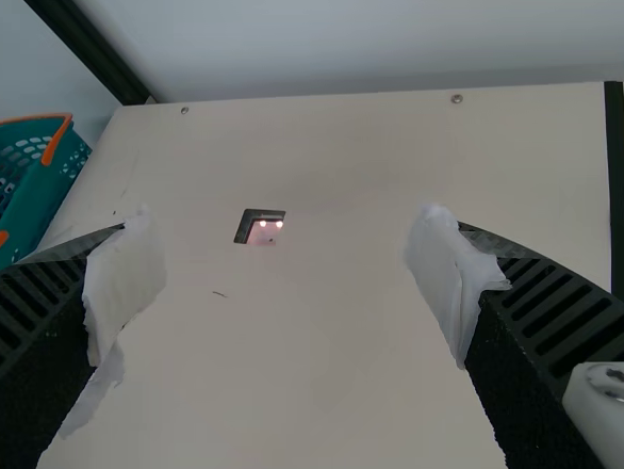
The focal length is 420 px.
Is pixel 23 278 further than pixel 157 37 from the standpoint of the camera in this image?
No

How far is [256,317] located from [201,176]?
0.249m

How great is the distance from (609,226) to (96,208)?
69.4cm

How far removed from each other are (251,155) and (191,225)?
13.3 centimetres

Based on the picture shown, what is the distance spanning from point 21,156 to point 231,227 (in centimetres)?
63.2

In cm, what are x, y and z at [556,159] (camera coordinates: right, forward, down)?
(26.5, 45.0, -8.1)

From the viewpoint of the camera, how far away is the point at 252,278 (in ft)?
1.676

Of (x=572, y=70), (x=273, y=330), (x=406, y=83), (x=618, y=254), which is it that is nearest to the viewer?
(x=618, y=254)

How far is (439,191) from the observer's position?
0.480m

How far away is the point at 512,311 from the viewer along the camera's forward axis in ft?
0.258

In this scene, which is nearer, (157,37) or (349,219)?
(349,219)

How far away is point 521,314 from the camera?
7.9 centimetres

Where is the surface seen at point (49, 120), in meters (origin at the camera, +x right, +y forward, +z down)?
(-0.503, 0.793, -0.218)

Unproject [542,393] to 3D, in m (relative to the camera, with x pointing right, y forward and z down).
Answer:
(0.037, 0.067, 0.026)

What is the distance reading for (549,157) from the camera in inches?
17.85

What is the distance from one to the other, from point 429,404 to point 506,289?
1.124 feet

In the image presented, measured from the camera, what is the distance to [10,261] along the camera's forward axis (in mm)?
639

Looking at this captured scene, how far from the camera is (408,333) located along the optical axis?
42.1 cm

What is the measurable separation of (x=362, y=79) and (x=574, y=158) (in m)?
0.318

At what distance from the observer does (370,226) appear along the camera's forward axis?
1.606 ft

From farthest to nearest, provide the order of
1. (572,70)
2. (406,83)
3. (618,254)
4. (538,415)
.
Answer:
(406,83) → (572,70) → (618,254) → (538,415)

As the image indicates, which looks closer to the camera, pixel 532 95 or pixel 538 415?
pixel 538 415

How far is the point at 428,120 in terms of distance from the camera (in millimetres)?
529
